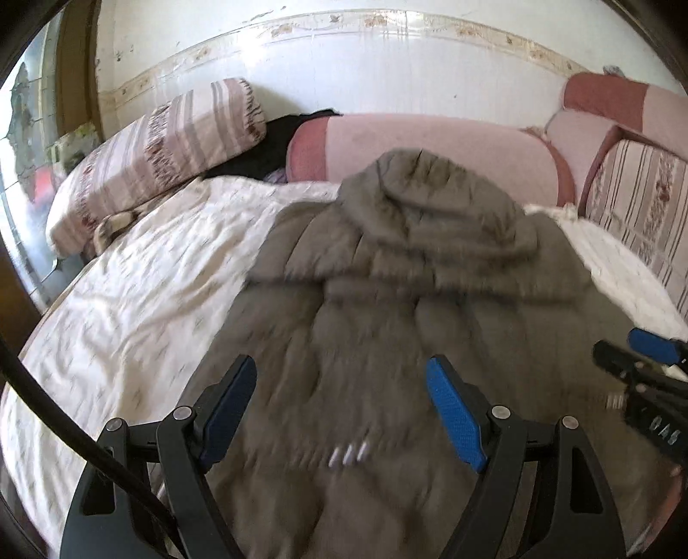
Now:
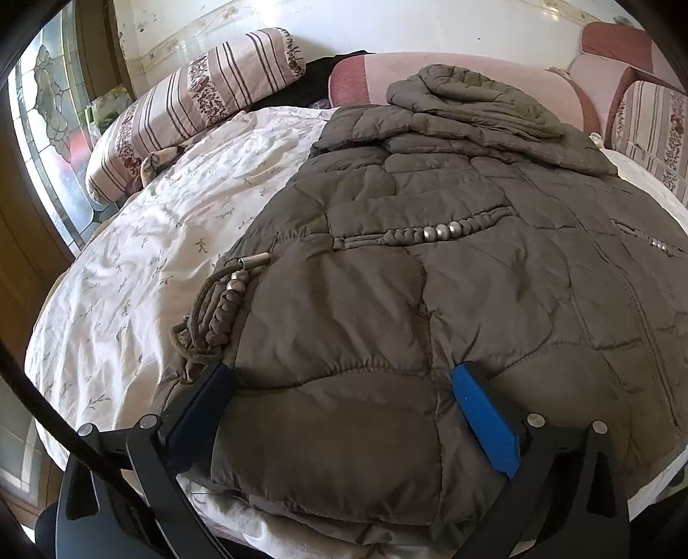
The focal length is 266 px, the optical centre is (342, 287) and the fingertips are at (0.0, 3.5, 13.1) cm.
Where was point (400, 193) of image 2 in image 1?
[319, 388]
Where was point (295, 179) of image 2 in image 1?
[216, 349]
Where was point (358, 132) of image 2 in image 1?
[291, 271]
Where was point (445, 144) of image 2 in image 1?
[388, 291]
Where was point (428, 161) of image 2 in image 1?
[362, 325]
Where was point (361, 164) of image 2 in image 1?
[286, 329]
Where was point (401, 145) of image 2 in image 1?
[338, 288]
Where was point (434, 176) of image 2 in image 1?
[362, 358]
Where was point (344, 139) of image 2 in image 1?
[276, 276]
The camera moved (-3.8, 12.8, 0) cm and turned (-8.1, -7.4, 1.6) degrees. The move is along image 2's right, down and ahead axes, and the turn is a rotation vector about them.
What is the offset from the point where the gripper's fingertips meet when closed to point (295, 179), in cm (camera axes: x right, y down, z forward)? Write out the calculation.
Same point in image 1: (216, 349)
Lens distortion: too large to triangulate
Depth ≈ 24.7 cm
Right of the camera ≈ -4.8 cm
Down from the camera ≈ -10.8 cm
Offset = (right, down, depth) - fingertips = (-4.8, -10.8, 24.7) - (0.0, 3.5, 13.1) = (-4.8, -14.3, 11.6) cm
Is that point where the fingertips would close? no
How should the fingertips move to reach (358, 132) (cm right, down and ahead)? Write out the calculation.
Same point in image 1: (291, 271)
Lens distortion: too large to triangulate
Depth ≈ 27.9 cm
Right of the camera ≈ 1.9 cm
Down from the camera ≈ -18.6 cm
Offset = (right, down, depth) - fingertips = (1.9, -18.6, 27.9) - (0.0, 3.5, 13.1) = (1.9, -22.1, 14.8) cm
Is that point where the fingertips would close? no
